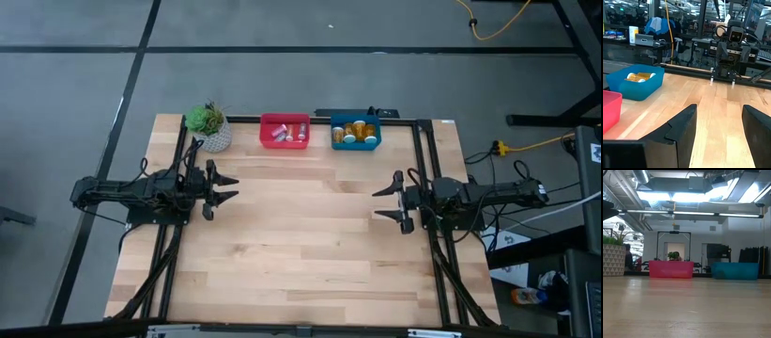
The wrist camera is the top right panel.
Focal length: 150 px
ok so point column 666, row 25 and point column 712, row 87, which one is further away from the camera in this shot Answer: The farther one is point column 666, row 25.
ok so point column 624, row 57 and point column 698, row 55, which one is further away from the camera in this shot Answer: The farther one is point column 624, row 57.
ok so point column 699, row 79 and point column 608, row 69, which one is further away from the camera in this shot Answer: The farther one is point column 608, row 69.
Guess how far point column 628, row 21 is from the lens. Answer: Depth: 337 cm.
From point column 624, row 57, how far is point column 712, row 87? Answer: It comes to 315 cm.
